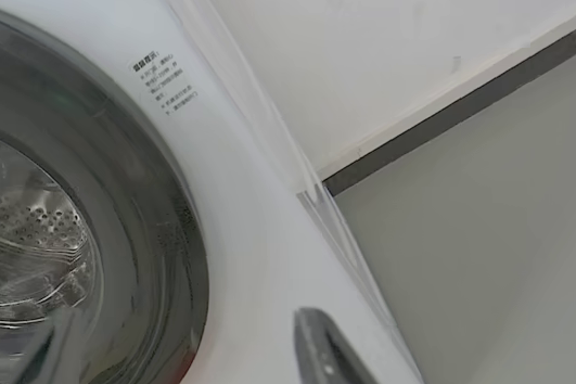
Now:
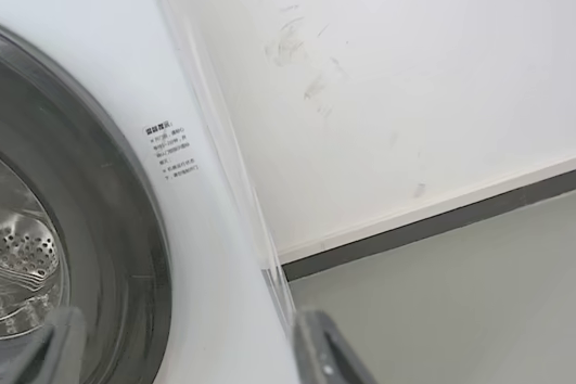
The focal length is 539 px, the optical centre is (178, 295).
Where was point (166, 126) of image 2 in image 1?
[153, 57]
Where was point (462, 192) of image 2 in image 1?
[504, 54]
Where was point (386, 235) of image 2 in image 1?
[429, 122]
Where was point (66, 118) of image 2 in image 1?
[48, 76]
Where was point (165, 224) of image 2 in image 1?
[180, 163]
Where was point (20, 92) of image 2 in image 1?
out of view
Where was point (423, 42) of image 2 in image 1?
out of view
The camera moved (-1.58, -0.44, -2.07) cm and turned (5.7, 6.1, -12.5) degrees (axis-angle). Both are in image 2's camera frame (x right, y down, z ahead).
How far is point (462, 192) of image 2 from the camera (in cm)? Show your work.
Match in image 1: (504, 54)
Lens distortion: too large to triangulate
Depth by eye ~ 104.0 cm
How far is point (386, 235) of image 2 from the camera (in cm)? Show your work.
Match in image 1: (429, 122)
Lens distortion: small
With the camera's turn undone = (429, 122) rotated by (-5.7, -6.1, 12.5) degrees = (382, 233)
Disparity in x = 382 - 386 = -4 px, too small to triangulate
Depth by eye ~ 109.5 cm
